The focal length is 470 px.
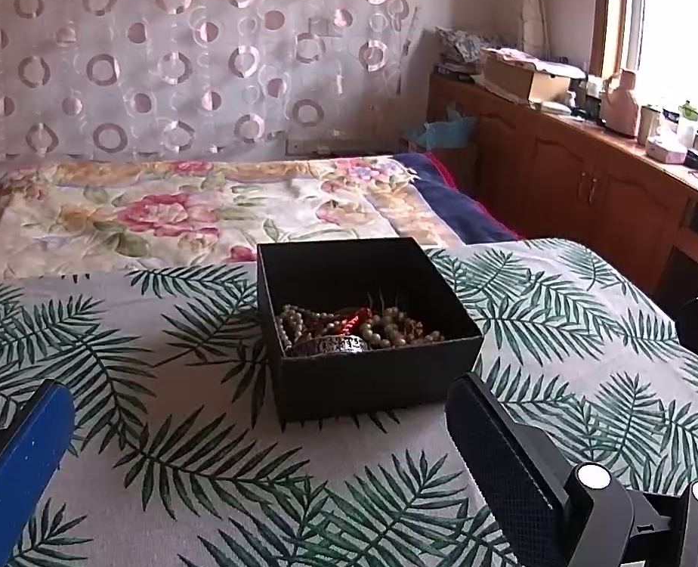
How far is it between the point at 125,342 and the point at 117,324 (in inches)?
0.90

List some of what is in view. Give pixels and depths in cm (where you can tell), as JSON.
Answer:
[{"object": "leaf-print cloth", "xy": [225, 530], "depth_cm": 21.1}, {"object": "black open box", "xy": [369, 386], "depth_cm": 27.5}, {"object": "silver bangle", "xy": [342, 345]}, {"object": "floral bedspread", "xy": [187, 212], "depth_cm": 112.9}, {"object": "wooden cabinet", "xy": [603, 175], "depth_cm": 137.9}]

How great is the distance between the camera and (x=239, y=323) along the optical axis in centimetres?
35.3

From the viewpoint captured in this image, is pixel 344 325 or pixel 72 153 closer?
pixel 344 325

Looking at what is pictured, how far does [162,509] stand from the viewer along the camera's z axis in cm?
21.3

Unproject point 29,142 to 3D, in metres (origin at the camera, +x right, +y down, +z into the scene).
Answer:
(-1.429, -0.635, 1.673)

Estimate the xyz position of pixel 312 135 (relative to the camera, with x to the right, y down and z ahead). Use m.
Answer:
(-0.165, -0.712, 2.169)

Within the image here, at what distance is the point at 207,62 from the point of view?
5.960 ft

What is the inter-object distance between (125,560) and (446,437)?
201mm

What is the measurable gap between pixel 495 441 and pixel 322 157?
2238mm

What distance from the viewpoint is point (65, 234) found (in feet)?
3.102

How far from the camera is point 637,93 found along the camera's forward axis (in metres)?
1.393

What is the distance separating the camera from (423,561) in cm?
21.0

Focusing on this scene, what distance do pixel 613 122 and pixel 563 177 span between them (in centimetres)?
32.3

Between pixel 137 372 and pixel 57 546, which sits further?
pixel 137 372

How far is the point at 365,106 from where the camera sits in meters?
2.170

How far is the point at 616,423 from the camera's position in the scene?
0.978 ft

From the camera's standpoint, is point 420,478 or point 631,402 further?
point 631,402
